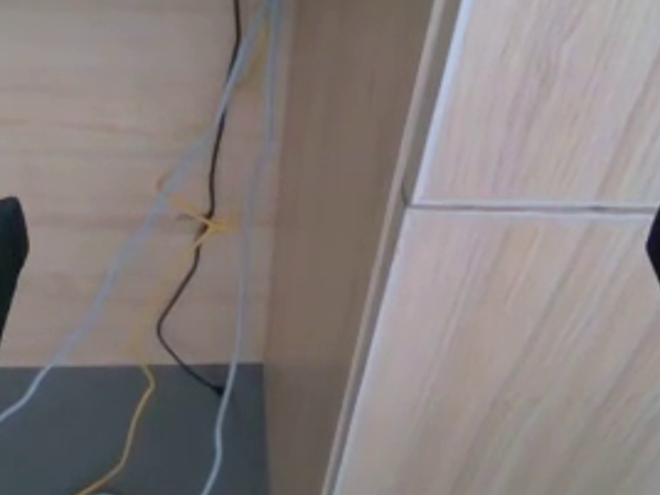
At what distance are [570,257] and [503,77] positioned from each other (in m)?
0.129

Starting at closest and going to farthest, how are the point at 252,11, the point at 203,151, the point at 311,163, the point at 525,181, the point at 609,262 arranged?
the point at 525,181 < the point at 609,262 < the point at 311,163 < the point at 252,11 < the point at 203,151

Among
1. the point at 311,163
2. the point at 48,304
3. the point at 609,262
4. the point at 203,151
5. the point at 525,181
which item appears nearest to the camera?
the point at 525,181

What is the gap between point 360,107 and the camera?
1.508 feet

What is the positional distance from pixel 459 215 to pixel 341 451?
229mm

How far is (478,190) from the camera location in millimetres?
375

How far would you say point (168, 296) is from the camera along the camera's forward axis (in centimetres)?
109.6

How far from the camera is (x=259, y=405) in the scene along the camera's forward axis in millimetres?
1165

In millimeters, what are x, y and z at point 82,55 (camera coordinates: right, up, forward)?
(-255, 195, 820)

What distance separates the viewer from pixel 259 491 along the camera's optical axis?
3.572ft

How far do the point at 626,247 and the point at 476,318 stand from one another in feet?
0.285

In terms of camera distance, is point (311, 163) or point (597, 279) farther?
point (311, 163)

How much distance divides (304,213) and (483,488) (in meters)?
0.259

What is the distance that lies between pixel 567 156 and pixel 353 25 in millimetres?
171

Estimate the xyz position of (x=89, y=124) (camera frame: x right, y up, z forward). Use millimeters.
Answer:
(-266, 134, 882)

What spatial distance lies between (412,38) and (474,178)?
2.67 inches

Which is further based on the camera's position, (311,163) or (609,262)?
(311,163)

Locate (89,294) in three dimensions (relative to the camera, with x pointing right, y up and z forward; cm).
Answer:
(-32.7, -6.5, 108.4)

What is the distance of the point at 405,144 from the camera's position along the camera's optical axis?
36.7cm

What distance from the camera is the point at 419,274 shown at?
1.374 ft

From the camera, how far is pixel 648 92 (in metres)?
0.339

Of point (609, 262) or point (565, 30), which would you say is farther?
point (609, 262)

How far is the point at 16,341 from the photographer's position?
3.771 ft
